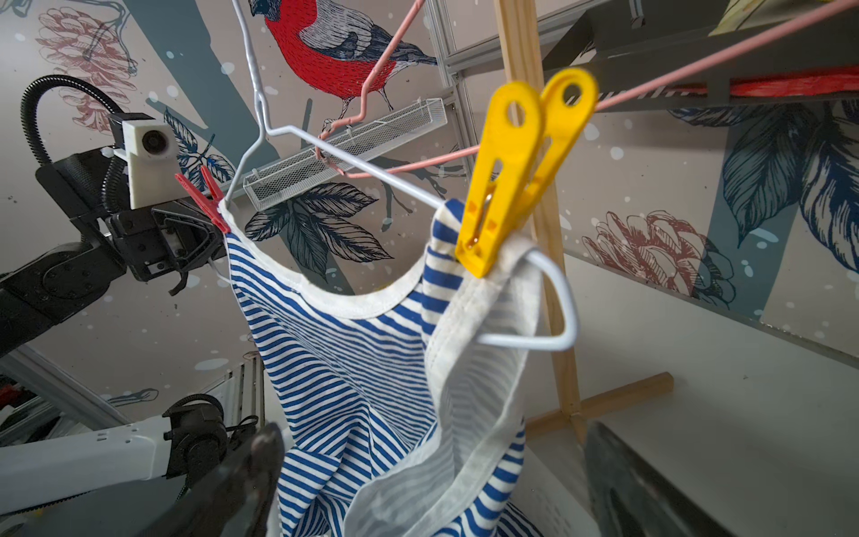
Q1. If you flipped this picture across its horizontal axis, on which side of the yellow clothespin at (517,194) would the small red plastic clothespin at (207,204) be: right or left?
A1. Left

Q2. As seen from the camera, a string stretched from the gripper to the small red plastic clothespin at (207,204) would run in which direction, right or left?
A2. Left

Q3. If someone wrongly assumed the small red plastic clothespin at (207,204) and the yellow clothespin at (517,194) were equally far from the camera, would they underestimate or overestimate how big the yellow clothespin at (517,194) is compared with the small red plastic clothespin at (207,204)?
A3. Overestimate

